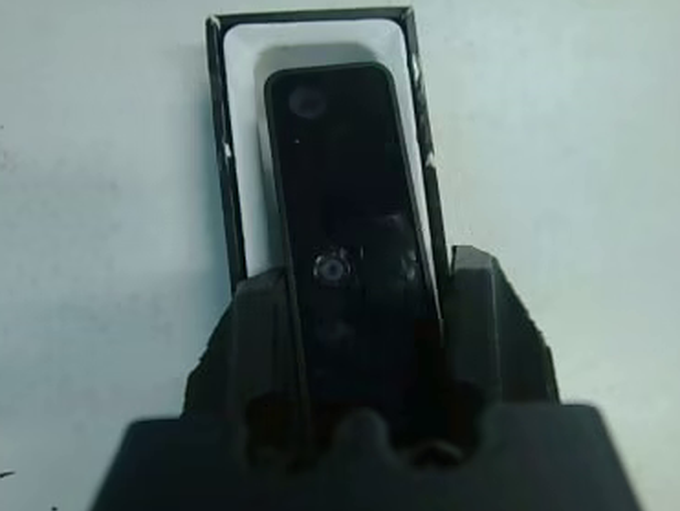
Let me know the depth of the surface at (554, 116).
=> About 17.9 centimeters
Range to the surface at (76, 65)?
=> About 17.0 centimeters
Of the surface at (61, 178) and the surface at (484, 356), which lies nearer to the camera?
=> The surface at (484, 356)
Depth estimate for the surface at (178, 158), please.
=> About 16.8 centimeters
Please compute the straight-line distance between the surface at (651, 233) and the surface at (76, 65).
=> About 18.8 centimeters
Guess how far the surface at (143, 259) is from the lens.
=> About 16.4 centimeters
